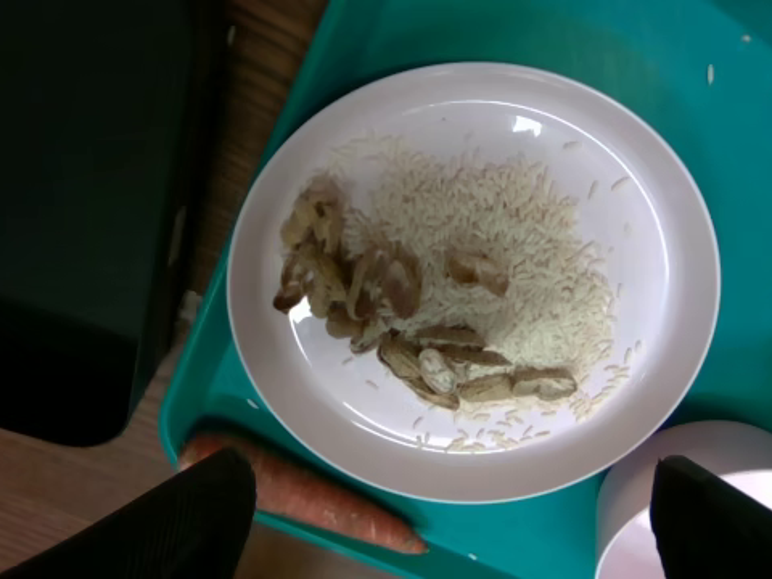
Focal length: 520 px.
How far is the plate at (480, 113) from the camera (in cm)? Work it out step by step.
Real size ~ 18.2 cm
Opposite edges: (227, 283), (719, 283)
Size in the image = 719 - 227 = 492 px
Depth = focal length * real size / size in the image = 520 * 18.2 / 492 = 19.2 cm
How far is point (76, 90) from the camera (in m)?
0.188
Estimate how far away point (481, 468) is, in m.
0.244
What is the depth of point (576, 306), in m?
0.207
